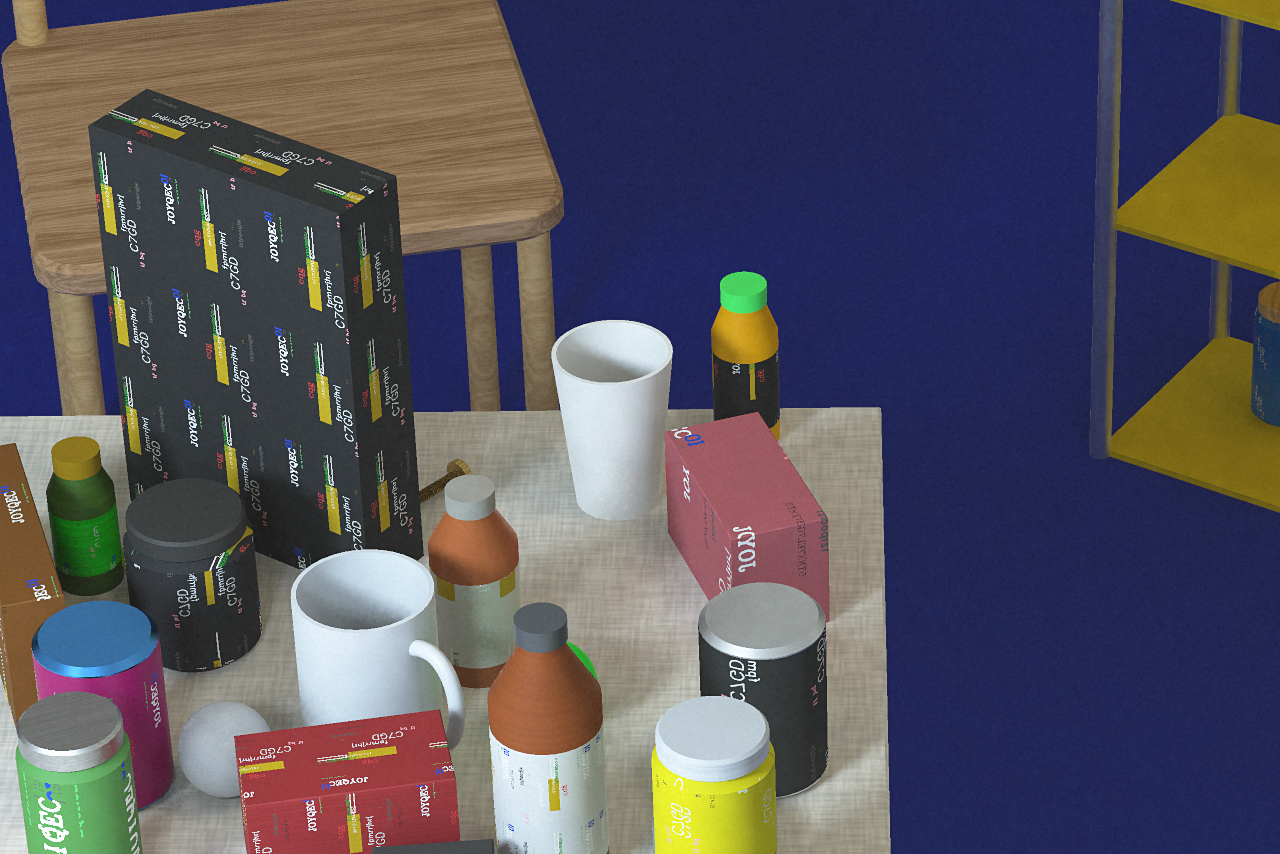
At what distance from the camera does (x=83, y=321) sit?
3794 millimetres

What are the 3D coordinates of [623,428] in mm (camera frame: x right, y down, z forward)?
(-10, 1, 2926)

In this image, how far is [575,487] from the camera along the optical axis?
2981 mm

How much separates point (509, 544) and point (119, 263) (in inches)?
12.62

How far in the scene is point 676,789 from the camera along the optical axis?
8.295 ft

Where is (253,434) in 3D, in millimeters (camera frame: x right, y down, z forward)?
(-241, 5, 2902)

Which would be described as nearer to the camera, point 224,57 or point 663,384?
point 663,384

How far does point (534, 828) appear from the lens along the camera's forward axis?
8.622 feet

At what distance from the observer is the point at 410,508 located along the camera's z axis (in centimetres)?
291.7

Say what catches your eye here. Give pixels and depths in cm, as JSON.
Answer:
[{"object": "ball", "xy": [216, 746], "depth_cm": 271.1}, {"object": "box", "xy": [348, 786], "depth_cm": 262.5}]

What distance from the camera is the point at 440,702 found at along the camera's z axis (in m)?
2.761

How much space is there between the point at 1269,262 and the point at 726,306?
4.022ft

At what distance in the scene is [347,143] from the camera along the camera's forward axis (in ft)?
12.842

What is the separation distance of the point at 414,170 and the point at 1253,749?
0.859 m

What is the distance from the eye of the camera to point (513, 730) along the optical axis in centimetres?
259.5

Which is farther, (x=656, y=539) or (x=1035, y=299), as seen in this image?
(x=1035, y=299)

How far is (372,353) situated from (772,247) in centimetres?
183.5

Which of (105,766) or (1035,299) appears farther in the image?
(1035,299)
